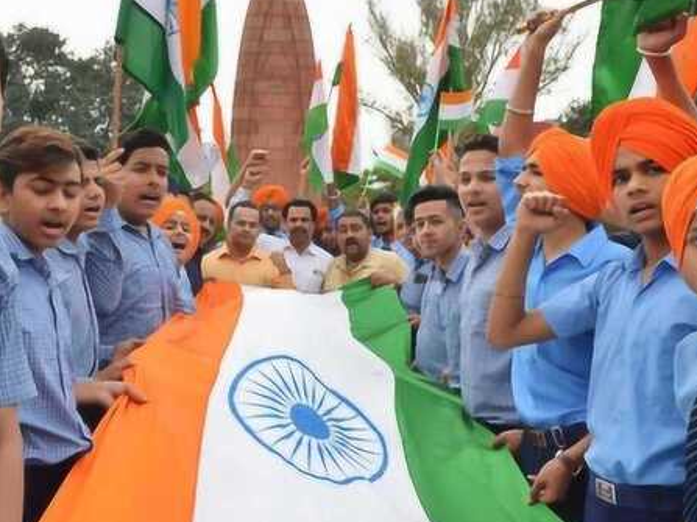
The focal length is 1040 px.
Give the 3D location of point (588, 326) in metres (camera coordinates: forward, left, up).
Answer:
(3.08, -0.71, -0.19)

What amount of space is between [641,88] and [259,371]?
1781mm

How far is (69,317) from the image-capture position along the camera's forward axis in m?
3.61

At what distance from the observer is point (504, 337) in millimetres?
3155

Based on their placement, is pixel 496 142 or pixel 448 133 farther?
pixel 448 133

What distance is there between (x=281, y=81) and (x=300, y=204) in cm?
1260

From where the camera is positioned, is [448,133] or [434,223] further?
[448,133]

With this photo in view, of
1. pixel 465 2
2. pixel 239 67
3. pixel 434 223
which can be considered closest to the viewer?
pixel 434 223

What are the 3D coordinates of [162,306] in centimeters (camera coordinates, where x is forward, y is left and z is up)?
(460, 83, -20)

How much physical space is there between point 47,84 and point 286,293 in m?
32.6

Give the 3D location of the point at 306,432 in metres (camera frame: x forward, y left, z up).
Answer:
(3.68, 0.15, -0.61)

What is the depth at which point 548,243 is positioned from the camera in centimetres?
353

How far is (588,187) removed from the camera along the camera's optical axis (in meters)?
3.28

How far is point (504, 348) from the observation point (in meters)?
3.20

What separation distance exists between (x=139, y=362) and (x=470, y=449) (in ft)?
4.18

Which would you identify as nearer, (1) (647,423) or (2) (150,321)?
(1) (647,423)

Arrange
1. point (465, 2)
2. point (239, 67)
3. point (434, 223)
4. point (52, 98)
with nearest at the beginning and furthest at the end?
point (434, 223) < point (239, 67) < point (465, 2) < point (52, 98)

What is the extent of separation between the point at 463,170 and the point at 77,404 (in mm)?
1820

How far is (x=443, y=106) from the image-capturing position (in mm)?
7615

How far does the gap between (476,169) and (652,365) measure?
69.0 inches

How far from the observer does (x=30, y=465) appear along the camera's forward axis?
10.3 feet

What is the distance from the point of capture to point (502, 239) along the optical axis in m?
4.06

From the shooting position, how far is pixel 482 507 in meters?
3.48
